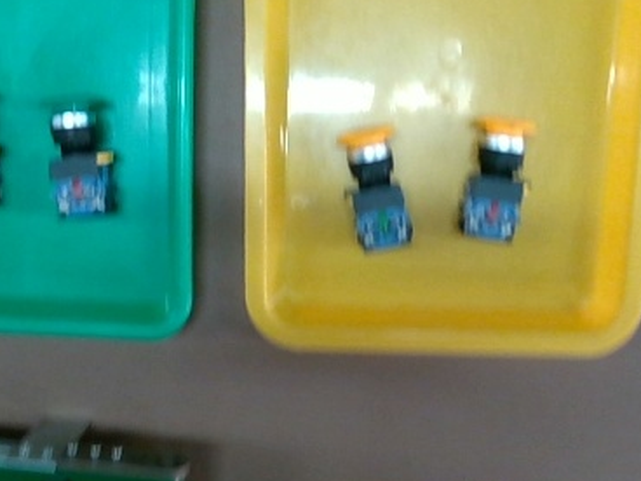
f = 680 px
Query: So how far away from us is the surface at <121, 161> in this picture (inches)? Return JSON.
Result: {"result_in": 18}
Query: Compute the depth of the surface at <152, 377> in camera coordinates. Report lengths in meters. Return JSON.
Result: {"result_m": 0.49}
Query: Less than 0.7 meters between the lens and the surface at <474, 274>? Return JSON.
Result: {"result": true}
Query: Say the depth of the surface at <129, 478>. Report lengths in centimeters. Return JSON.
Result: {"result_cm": 43}
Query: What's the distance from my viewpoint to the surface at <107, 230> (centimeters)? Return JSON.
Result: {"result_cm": 47}
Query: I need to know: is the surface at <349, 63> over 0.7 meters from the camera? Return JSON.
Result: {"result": false}
